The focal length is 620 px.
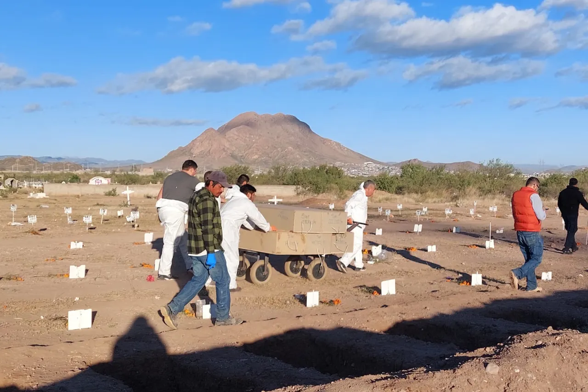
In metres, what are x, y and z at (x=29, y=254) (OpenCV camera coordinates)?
(-6.33, 1.41, 14.97)

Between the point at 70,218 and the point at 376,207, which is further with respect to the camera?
the point at 376,207

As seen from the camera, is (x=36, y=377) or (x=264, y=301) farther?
(x=264, y=301)

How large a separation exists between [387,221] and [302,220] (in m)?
16.2

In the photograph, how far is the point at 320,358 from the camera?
762cm

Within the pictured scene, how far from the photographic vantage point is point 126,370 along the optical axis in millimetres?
6832

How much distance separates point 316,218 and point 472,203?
32442 mm

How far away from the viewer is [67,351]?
7047 millimetres

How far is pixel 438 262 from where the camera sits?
49.1ft

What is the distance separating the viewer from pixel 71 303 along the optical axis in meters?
9.74

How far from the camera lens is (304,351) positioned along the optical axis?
7.85m

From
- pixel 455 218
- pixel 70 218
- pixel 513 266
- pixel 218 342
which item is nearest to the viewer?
pixel 218 342

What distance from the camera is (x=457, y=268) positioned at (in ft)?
46.4

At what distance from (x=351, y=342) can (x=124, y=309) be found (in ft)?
11.9

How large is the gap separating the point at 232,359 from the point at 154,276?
5.34m

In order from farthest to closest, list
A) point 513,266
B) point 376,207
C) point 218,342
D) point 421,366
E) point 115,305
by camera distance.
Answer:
point 376,207
point 513,266
point 115,305
point 218,342
point 421,366

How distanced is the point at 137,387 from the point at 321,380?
1.99m

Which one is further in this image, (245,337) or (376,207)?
(376,207)

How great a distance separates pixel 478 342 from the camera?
805 centimetres

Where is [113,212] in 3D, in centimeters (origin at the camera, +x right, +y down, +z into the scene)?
(-918, 82, 3175)

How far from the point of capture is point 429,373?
17.9 feet

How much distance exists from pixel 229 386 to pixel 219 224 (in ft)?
8.48

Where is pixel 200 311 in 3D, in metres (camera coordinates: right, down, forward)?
(-1.33, 1.64, 8.91)
